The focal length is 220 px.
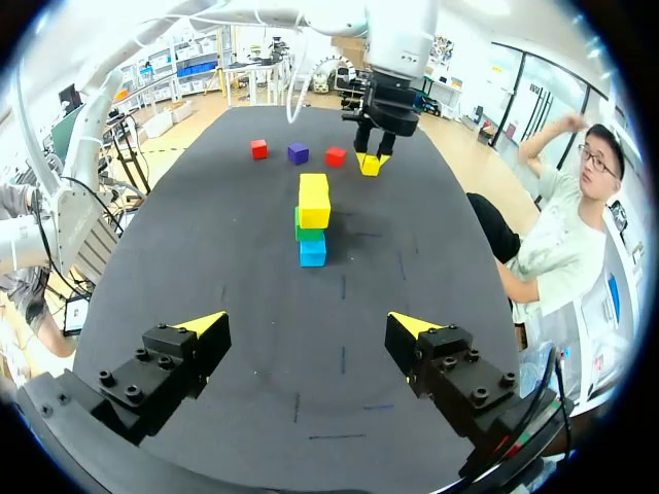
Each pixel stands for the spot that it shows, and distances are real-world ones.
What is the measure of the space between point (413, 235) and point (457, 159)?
7.881 ft

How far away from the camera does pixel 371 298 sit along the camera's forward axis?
9.90 inches

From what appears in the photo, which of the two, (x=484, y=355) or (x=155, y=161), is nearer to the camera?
(x=484, y=355)

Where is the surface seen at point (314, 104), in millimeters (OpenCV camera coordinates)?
(-27, -1776, 2453)

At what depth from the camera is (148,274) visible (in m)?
0.245

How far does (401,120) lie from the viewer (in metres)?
0.250

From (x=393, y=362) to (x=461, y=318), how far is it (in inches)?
4.70

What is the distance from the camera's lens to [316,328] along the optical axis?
226 mm

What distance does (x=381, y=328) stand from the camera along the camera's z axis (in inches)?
9.01

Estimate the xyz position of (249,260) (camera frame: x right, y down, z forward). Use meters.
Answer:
(-0.087, 0.027, 0.273)

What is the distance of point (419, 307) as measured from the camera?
0.805ft

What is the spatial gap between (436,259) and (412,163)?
269 mm

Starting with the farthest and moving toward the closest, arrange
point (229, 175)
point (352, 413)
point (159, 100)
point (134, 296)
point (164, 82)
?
point (159, 100), point (164, 82), point (229, 175), point (134, 296), point (352, 413)

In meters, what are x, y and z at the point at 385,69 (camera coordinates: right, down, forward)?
(0.097, -0.240, 0.224)

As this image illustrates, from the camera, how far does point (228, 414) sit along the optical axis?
6.18 inches

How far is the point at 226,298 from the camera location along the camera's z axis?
0.239m

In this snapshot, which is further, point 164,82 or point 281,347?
point 164,82

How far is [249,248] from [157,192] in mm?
264

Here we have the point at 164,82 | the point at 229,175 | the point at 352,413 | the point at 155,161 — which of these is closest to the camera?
the point at 352,413

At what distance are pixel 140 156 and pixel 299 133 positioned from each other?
93.69 inches

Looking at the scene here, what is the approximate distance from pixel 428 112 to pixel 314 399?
160.39 inches

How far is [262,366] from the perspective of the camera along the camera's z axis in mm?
195

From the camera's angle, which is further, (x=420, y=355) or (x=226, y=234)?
(x=226, y=234)
